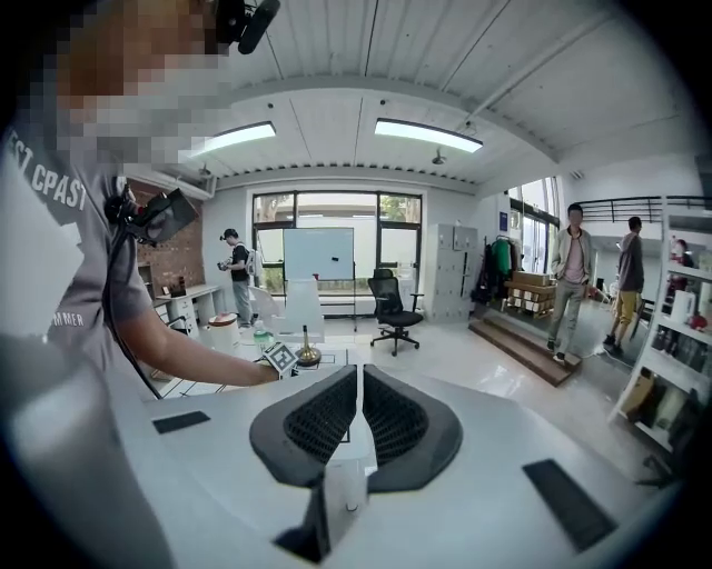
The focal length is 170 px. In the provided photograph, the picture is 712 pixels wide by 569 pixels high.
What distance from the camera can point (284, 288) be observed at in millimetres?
3189

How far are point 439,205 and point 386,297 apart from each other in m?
2.338

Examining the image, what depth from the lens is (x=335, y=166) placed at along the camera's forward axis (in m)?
2.691

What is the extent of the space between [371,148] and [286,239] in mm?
1987

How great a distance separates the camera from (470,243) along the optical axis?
2.758 metres

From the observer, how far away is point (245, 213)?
287.2cm

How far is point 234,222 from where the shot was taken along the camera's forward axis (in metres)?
2.871

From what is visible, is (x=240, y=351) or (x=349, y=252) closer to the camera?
(x=240, y=351)

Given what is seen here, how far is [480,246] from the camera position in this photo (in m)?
3.040

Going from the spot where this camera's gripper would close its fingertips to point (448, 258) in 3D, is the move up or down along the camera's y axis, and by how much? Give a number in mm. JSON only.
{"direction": "up", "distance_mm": 552}

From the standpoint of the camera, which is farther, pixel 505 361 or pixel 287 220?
pixel 287 220

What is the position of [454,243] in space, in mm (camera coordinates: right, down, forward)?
(1752, -761, 2740)

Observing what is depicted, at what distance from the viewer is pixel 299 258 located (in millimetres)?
2759

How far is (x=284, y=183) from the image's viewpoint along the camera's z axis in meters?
2.848

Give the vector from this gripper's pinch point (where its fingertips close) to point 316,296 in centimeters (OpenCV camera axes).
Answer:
(-16.1, -1.1, 57.8)

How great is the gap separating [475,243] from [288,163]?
373.3cm

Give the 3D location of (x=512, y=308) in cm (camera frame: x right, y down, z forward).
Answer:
(311.6, 44.7, 266.4)

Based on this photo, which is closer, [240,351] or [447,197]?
[240,351]

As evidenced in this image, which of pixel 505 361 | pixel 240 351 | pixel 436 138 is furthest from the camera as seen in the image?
pixel 505 361

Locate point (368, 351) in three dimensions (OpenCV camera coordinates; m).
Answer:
(0.156, 0.870, 2.142)

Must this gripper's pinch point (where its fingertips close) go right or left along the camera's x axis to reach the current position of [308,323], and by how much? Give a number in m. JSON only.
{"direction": "left", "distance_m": 0.201}

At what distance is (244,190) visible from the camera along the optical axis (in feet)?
9.092

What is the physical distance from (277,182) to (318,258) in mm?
1809

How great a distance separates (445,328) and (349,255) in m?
2.120

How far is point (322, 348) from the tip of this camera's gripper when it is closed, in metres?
0.812

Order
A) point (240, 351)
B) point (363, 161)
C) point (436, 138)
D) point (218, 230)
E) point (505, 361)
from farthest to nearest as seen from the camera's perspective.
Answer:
point (218, 230) > point (363, 161) > point (505, 361) > point (436, 138) > point (240, 351)

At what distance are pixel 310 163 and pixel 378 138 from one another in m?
1.324
